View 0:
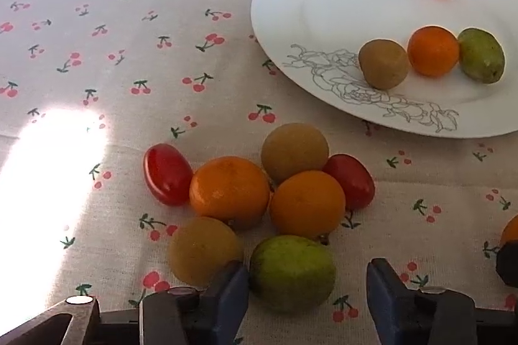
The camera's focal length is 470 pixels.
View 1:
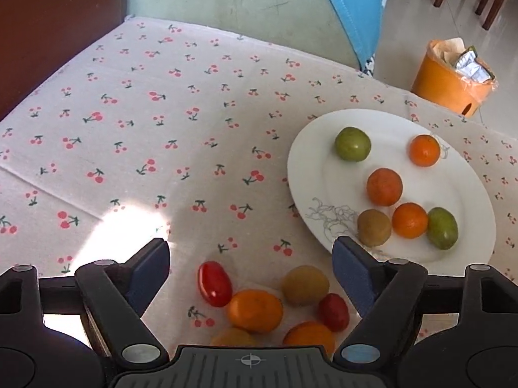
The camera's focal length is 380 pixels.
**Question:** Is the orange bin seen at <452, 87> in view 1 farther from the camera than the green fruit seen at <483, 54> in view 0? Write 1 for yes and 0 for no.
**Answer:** 1

